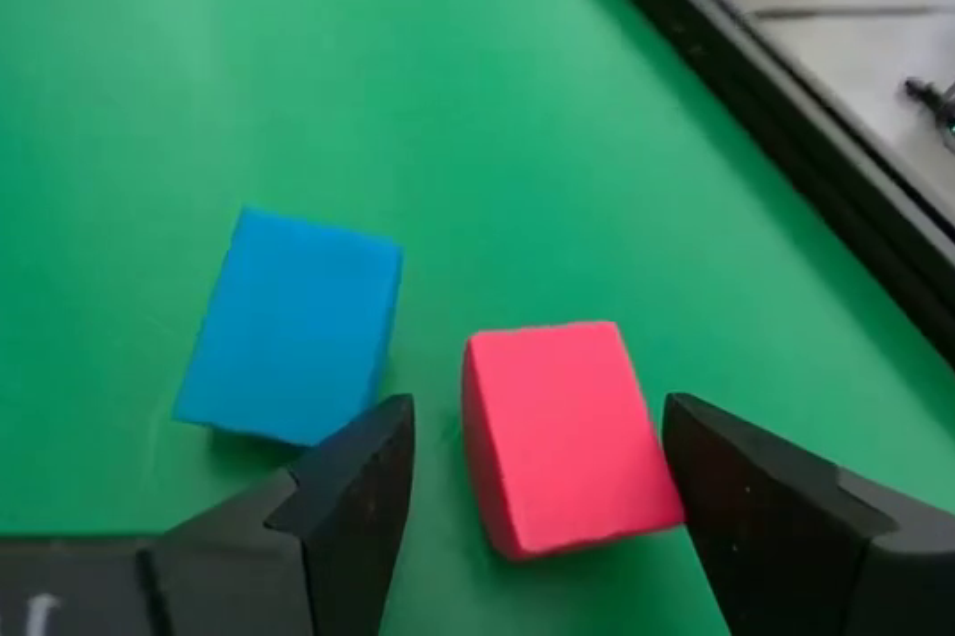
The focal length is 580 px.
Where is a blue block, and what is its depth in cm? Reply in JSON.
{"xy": [293, 327], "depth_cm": 9.8}
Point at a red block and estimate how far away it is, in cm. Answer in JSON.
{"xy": [566, 436], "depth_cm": 9.5}
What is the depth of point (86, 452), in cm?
10.2
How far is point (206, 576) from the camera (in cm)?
4.1
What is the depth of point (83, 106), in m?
0.147
